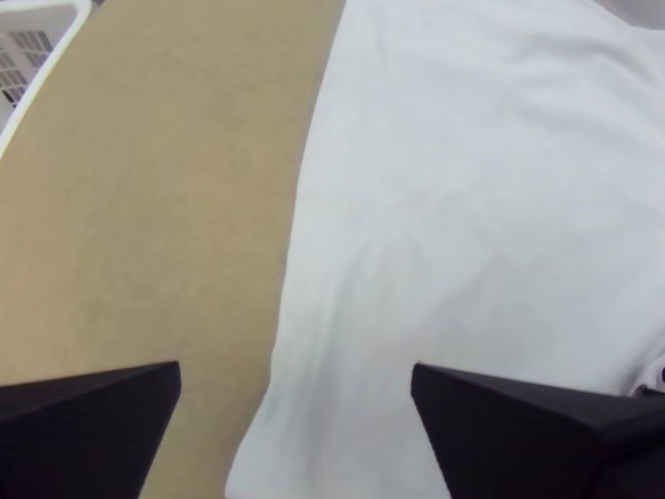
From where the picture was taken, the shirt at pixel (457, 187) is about 219 mm away.
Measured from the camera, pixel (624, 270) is 212 mm away.
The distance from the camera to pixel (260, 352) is 190 mm.
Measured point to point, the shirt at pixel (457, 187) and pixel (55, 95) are 297 mm apart.
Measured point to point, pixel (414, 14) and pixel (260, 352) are 263 mm apart.
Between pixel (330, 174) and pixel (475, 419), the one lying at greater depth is pixel (330, 174).
